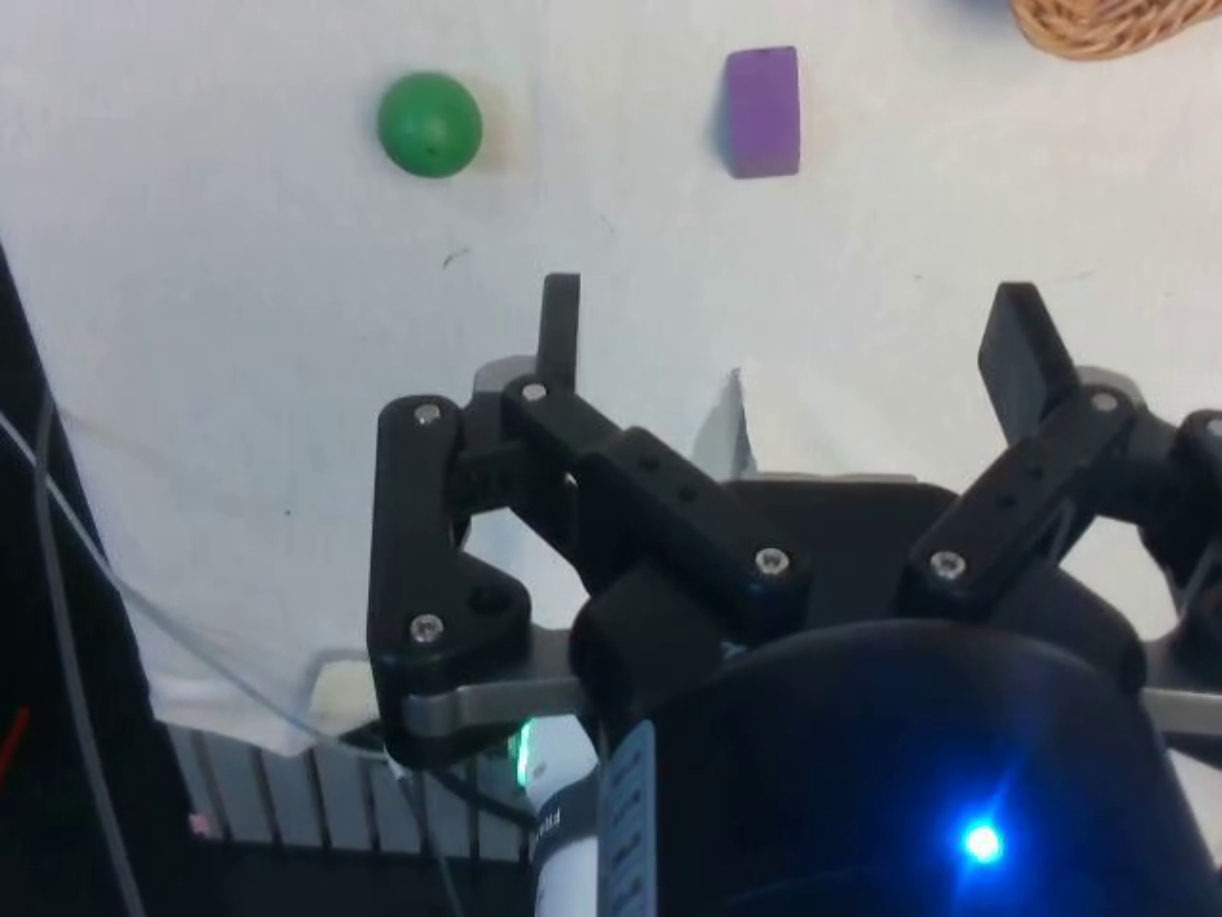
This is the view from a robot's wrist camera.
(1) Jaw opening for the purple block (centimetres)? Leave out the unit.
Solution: 3.0
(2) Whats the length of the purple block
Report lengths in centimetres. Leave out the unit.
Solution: 5.2
